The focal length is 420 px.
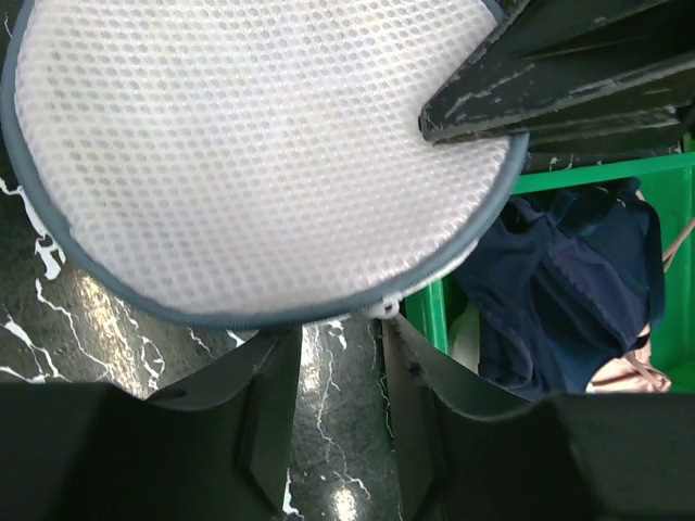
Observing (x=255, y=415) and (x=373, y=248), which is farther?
(x=373, y=248)

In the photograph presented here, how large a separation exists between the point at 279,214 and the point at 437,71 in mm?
74

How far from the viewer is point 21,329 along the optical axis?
0.772 feet

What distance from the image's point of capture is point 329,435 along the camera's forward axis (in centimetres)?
31.5

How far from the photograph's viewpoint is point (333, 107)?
134mm

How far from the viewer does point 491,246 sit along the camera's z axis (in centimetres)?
28.7

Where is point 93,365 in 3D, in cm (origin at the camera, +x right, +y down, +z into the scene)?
(-15.3, 6.0, 25.1)

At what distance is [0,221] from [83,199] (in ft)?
0.548

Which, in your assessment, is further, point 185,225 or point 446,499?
point 185,225

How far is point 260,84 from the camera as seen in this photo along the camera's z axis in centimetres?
13.0

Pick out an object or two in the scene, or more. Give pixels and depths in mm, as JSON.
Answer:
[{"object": "bag", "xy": [250, 152], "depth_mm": 124}]

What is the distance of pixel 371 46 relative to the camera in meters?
0.140

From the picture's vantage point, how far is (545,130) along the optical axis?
0.134m

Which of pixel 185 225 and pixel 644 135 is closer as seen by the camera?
pixel 185 225

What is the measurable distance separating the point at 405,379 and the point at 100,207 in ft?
0.293

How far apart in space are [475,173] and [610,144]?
56 mm

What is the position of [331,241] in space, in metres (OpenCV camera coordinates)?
(-0.005, -0.006, 0.120)

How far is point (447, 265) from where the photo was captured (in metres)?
0.124
